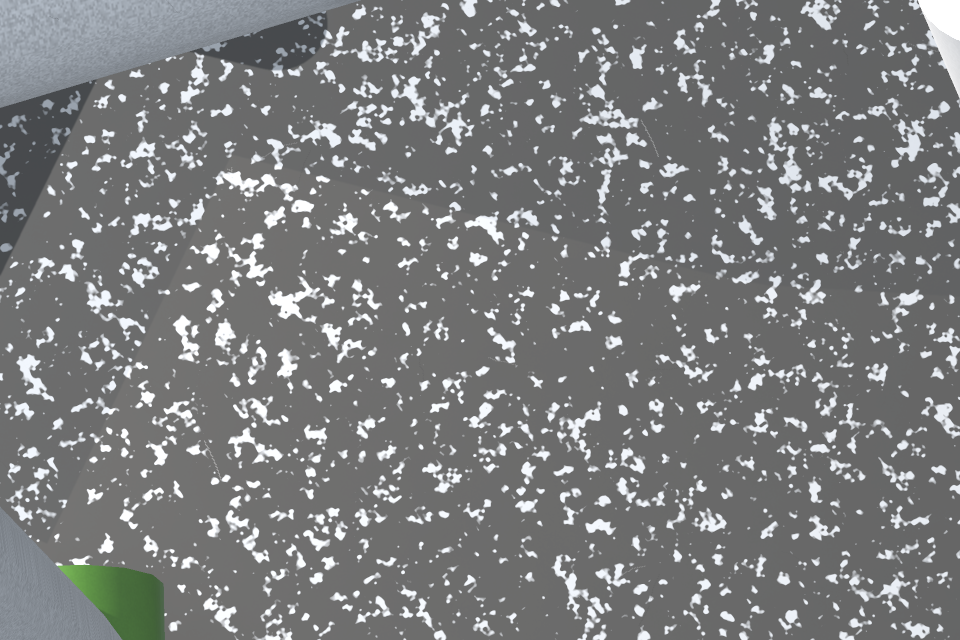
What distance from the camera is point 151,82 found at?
4.102 feet

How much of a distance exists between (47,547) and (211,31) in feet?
1.895

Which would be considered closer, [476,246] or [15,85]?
[15,85]

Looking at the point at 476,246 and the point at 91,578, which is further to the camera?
the point at 476,246

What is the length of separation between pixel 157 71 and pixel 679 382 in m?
0.226

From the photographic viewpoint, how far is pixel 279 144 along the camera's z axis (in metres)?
1.245

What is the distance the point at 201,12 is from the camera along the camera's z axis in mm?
635

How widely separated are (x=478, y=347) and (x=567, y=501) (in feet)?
0.216

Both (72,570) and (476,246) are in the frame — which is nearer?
(72,570)

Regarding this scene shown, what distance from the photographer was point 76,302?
1.222 meters

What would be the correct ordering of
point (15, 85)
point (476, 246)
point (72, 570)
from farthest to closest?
point (476, 246) > point (72, 570) > point (15, 85)

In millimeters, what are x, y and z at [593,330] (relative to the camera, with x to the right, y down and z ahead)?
(41, 4, 1229)

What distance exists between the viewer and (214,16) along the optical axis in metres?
0.638

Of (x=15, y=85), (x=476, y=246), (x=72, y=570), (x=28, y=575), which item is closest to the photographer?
(x=15, y=85)

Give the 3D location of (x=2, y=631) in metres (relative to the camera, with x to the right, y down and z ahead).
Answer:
(-0.130, 0.085, 0.919)

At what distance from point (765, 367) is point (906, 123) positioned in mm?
112

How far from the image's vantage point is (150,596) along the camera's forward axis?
3.501 feet

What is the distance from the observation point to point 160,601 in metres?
1.077

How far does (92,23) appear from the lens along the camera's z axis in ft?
2.046

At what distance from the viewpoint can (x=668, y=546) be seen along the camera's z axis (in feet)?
3.955

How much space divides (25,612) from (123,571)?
0.135 m

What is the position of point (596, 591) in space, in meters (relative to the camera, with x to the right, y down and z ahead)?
(0.042, 0.097, 1.199)

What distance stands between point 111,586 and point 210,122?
0.248m
